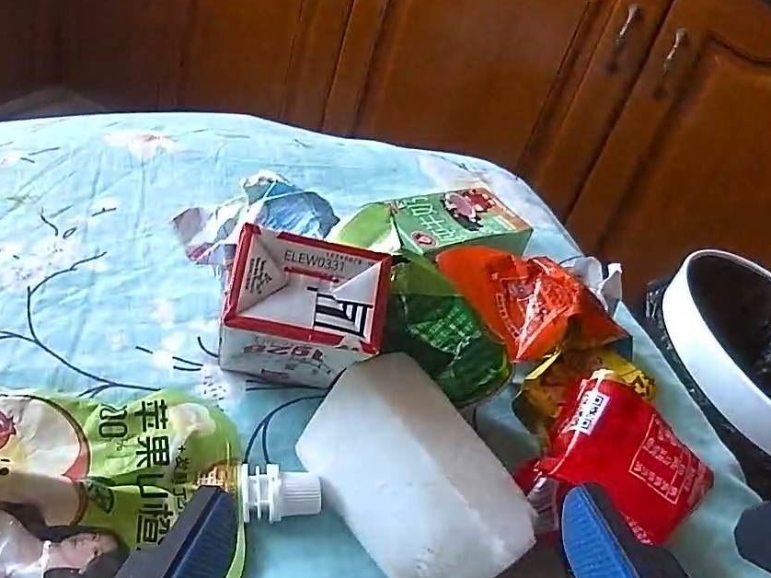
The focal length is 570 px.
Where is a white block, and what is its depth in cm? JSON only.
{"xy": [415, 484], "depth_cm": 16.6}
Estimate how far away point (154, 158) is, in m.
0.31
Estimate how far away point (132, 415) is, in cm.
18.0
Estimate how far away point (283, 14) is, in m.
0.79
